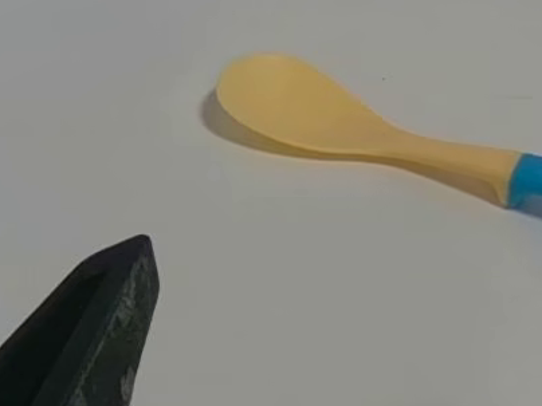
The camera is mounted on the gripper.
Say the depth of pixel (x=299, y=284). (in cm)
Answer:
approximately 29.2 centimeters
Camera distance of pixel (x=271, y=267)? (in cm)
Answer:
approximately 29.8 centimeters
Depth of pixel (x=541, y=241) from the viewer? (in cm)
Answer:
approximately 30.0 centimeters
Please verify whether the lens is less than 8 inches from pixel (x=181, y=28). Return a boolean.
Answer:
false
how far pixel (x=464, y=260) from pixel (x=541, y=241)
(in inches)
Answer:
approximately 1.2 inches
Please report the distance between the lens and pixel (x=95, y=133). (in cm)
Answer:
approximately 35.8 centimeters
